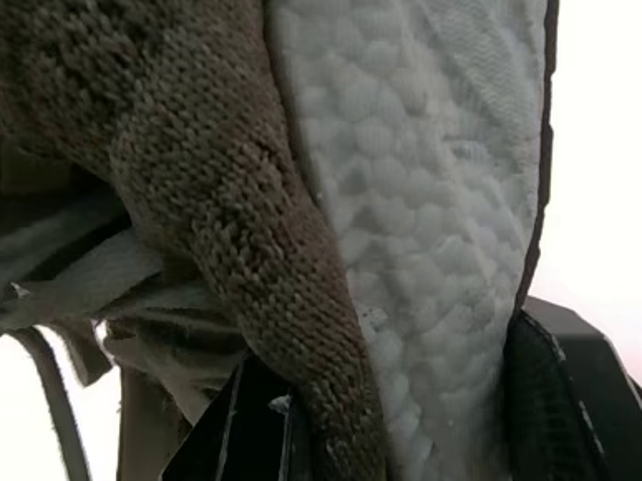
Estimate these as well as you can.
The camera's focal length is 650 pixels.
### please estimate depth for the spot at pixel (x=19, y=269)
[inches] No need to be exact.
3 in

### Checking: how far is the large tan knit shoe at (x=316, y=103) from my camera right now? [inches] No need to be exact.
3 in

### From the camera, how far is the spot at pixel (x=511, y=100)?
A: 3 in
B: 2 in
A

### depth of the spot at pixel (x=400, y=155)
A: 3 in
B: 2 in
A

